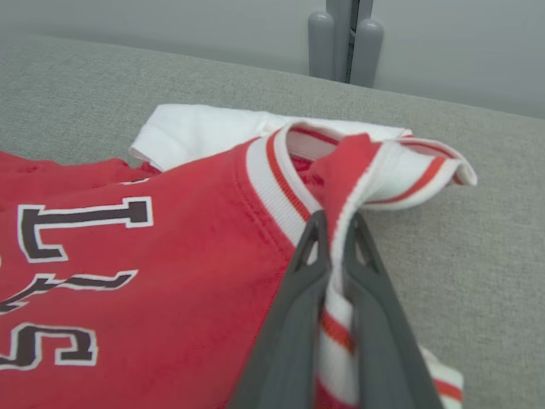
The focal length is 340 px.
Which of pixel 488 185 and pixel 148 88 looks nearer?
pixel 488 185

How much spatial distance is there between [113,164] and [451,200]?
0.615 ft

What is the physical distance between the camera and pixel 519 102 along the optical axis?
460mm

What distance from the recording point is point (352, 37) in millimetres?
482

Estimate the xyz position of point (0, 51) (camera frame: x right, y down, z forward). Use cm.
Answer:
(-21.8, -12.4, 30.9)

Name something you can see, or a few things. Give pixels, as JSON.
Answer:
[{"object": "collar", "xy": [275, 178]}]

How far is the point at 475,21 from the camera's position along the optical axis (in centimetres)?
39.2

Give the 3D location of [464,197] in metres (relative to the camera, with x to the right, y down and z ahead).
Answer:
(0.112, -0.004, 0.183)

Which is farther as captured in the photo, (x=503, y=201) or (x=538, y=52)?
(x=538, y=52)

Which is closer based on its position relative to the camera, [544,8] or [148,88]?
[148,88]

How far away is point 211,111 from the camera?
19.4 centimetres

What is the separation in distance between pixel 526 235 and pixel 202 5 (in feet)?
1.735

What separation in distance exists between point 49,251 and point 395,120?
207 mm

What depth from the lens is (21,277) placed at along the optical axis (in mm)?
167

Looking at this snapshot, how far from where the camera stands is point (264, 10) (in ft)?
1.603

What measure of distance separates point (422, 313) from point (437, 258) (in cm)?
3.1

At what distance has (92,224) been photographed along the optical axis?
0.167m

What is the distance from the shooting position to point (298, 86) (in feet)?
0.855
